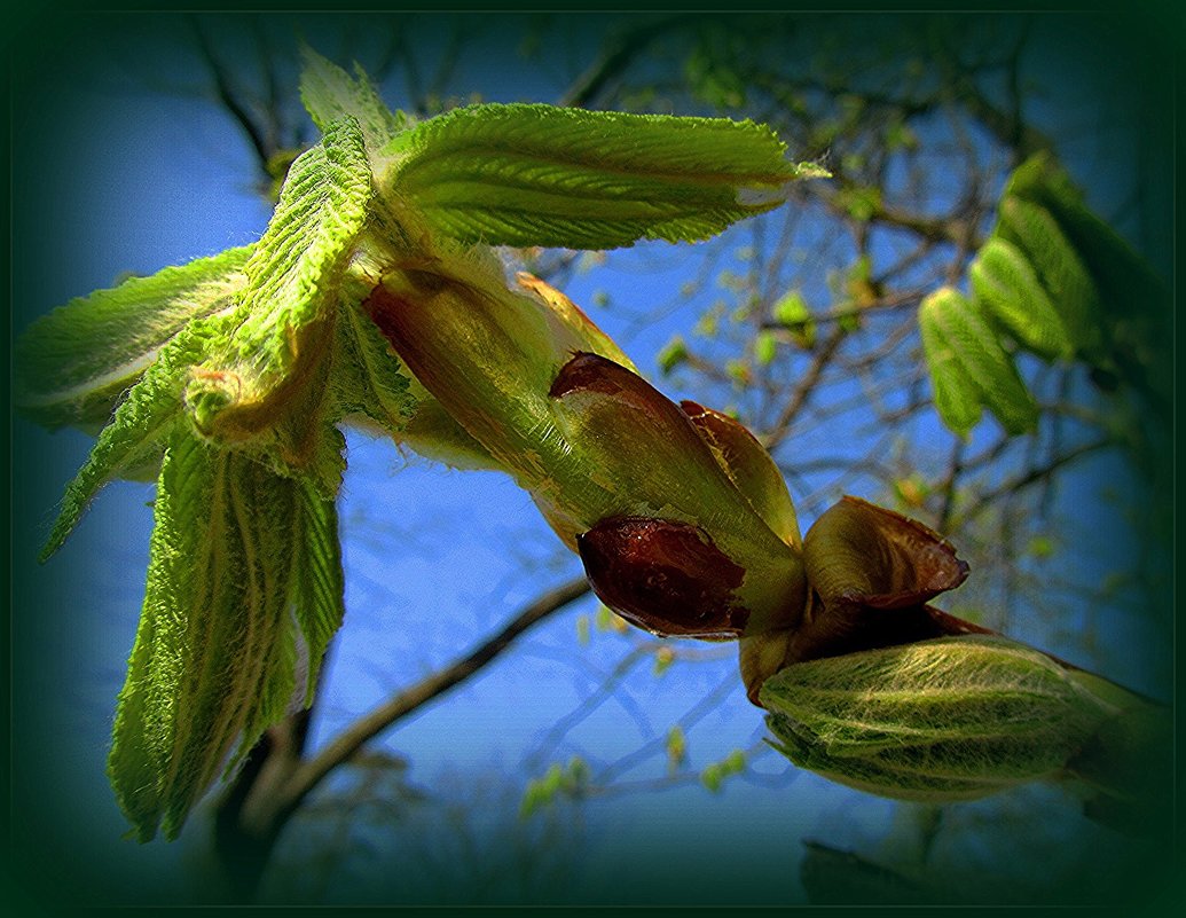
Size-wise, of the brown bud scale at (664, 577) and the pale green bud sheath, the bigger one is the pale green bud sheath.
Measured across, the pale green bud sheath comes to 1.3 cm.
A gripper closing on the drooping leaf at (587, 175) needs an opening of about 1.1 cm.
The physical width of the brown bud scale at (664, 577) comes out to 0.9 cm.
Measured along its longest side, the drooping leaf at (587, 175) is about 3.5 cm.
